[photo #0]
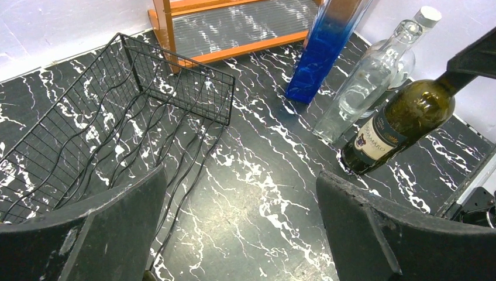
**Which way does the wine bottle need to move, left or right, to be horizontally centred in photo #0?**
Left.

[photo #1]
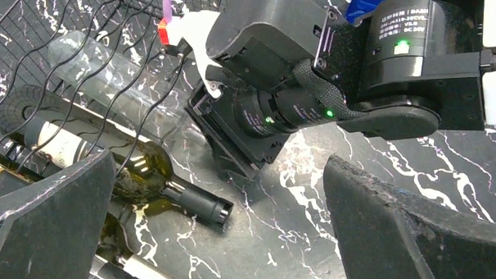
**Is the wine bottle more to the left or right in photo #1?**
Left.

